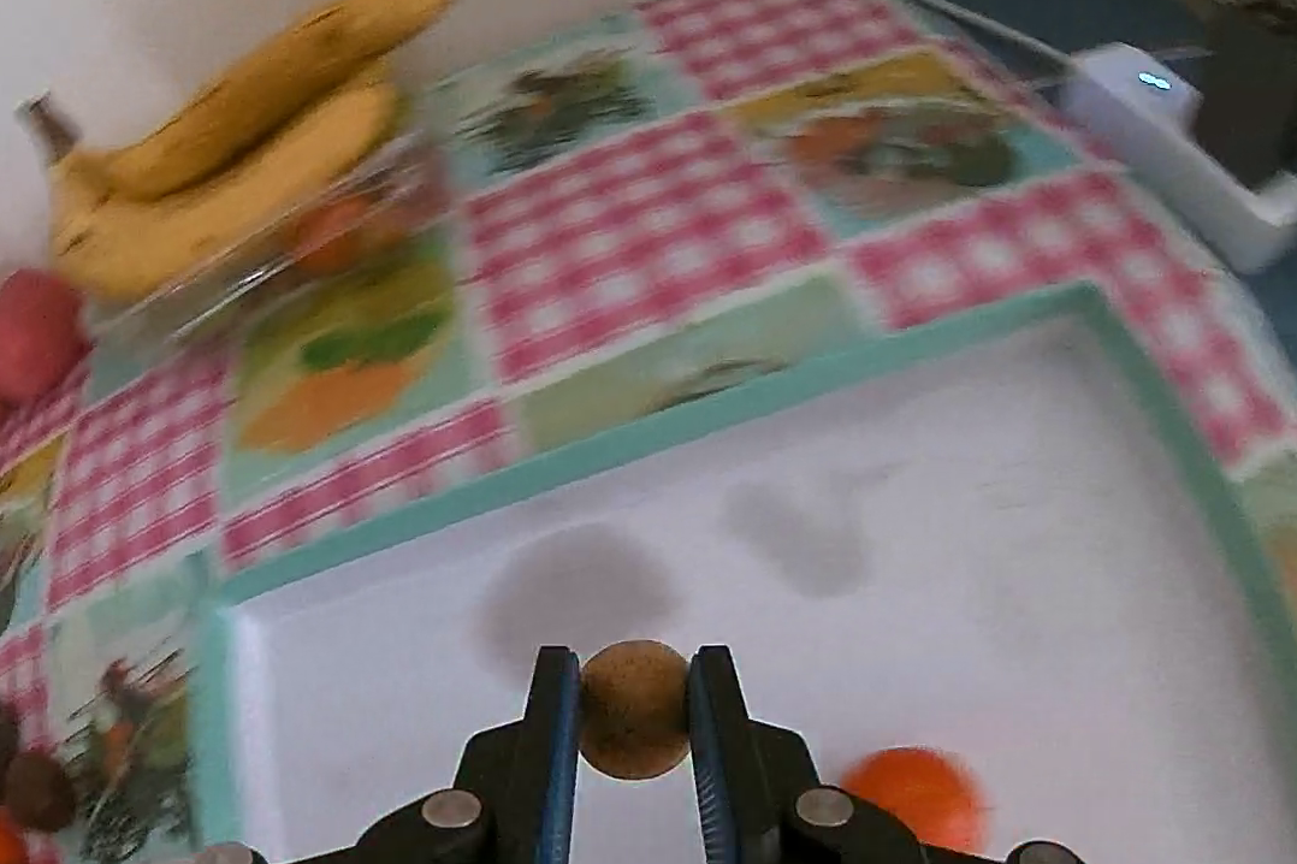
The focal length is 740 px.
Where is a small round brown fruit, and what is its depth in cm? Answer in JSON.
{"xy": [635, 709], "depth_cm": 11.9}
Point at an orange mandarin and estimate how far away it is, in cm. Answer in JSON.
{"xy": [918, 793], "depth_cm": 13.6}
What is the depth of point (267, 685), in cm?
21.8
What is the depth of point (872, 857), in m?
0.067
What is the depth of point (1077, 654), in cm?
16.5
